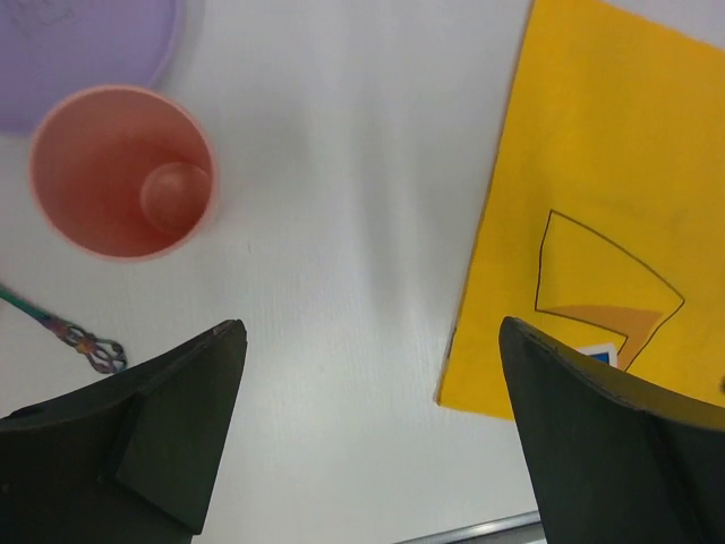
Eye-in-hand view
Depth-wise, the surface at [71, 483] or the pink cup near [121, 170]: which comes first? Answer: The surface at [71, 483].
